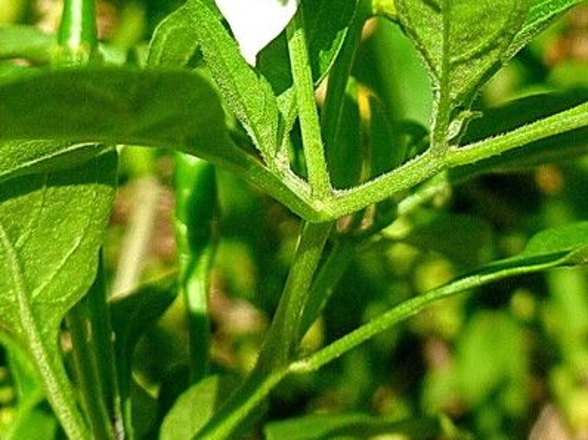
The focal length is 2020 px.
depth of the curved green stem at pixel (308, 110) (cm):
16.5
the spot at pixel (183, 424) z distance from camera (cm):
19.8
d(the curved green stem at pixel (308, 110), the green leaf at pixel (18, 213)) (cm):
2.7
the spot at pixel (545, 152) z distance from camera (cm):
19.7
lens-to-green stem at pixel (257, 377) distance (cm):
18.2
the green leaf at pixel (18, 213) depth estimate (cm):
17.3
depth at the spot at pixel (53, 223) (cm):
17.3
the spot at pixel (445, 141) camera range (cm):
16.5
